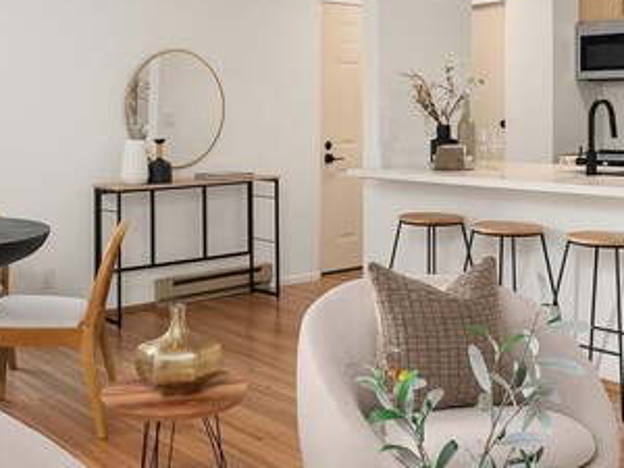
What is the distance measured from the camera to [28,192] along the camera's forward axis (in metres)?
5.21

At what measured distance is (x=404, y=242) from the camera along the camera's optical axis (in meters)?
5.31

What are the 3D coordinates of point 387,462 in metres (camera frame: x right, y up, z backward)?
(0.18, -0.56, -2.31)

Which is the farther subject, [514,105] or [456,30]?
[514,105]

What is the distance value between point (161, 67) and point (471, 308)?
367 cm

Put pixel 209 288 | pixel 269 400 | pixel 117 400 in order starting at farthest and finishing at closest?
pixel 209 288, pixel 269 400, pixel 117 400

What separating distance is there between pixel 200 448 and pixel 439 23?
3311 mm

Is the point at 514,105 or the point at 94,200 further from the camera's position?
the point at 514,105

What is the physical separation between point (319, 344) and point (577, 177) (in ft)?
7.70

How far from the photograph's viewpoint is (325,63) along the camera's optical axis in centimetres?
684

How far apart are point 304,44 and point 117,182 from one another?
188cm

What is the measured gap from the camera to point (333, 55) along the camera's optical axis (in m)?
6.90

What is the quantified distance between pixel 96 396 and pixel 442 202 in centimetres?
237

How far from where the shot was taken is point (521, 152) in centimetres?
696

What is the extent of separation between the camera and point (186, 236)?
602 cm

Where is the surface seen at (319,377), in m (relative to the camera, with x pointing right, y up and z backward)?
(0.02, -0.38, -2.47)

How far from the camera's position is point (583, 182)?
4280mm

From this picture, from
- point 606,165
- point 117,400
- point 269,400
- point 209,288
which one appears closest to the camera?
point 117,400

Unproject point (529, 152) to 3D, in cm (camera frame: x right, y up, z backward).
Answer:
(159, 60, -689)

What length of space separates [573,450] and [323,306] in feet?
2.52

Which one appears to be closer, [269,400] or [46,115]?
[269,400]

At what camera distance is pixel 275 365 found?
15.1 ft

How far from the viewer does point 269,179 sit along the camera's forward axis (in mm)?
6197
